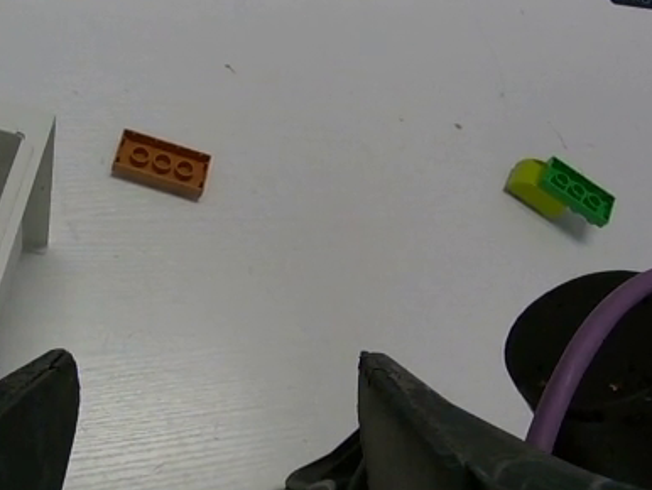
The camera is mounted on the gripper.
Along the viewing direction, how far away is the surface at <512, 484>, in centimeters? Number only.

7.6

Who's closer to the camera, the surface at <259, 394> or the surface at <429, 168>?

surface at <259, 394>

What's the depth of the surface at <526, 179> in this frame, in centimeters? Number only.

57.6

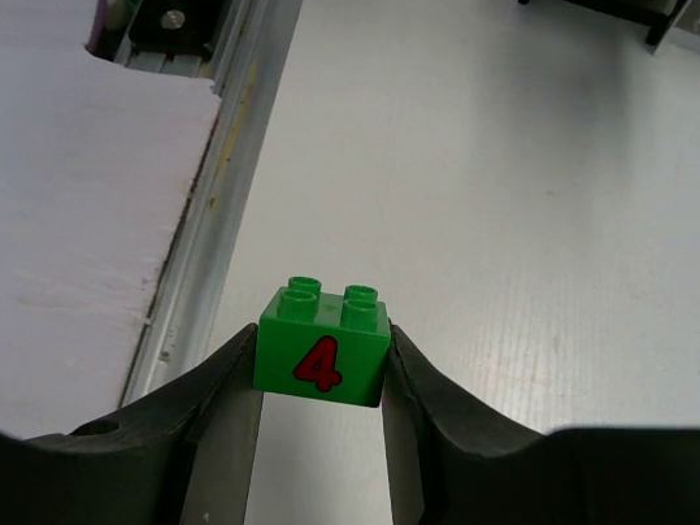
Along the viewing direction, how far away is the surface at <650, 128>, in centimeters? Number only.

36.0

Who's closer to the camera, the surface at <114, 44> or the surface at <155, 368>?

surface at <155, 368>

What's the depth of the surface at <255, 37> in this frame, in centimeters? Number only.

41.5

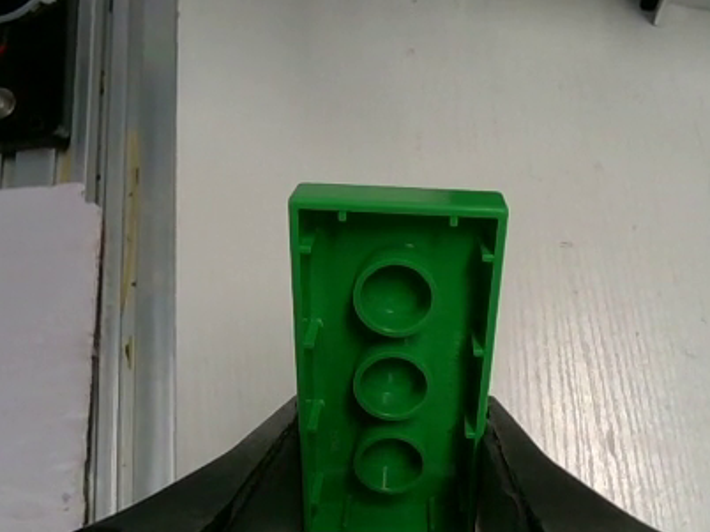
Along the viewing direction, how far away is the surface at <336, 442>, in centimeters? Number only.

12.2

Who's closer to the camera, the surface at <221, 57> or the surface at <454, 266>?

surface at <454, 266>

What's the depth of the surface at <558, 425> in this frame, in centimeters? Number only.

32.0

